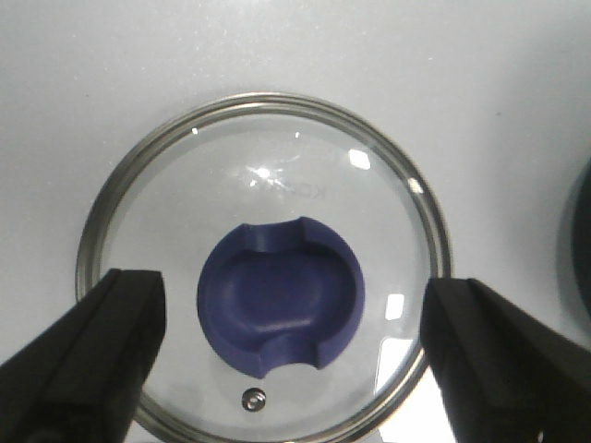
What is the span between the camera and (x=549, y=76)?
237 millimetres

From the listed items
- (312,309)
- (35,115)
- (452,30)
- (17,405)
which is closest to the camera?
(17,405)

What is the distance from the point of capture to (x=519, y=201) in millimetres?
233

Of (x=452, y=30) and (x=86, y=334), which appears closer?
(x=86, y=334)

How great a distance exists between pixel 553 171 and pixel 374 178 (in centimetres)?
9.4

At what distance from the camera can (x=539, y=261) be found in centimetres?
23.3

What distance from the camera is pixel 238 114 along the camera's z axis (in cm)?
21.8

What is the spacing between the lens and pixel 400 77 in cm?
22.8

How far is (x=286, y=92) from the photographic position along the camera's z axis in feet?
0.726

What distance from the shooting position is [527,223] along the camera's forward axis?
9.18 inches

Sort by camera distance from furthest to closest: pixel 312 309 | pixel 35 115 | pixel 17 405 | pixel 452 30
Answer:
pixel 452 30
pixel 35 115
pixel 312 309
pixel 17 405

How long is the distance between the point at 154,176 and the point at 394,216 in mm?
118

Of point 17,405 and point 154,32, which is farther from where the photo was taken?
point 154,32

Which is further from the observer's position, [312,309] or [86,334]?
[312,309]

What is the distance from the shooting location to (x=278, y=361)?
0.166 metres

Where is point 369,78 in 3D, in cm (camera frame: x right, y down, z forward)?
(3.7, -6.1, 22.7)

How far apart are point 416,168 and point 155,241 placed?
12.9cm

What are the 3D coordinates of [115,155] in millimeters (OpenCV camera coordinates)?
(-84, -21, 212)

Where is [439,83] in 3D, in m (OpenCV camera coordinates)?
(0.072, -0.060, 0.230)

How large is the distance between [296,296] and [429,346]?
7.6cm

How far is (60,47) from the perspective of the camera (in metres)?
0.211

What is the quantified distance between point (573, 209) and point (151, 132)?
21.5cm

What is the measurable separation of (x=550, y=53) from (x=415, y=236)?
0.119 meters
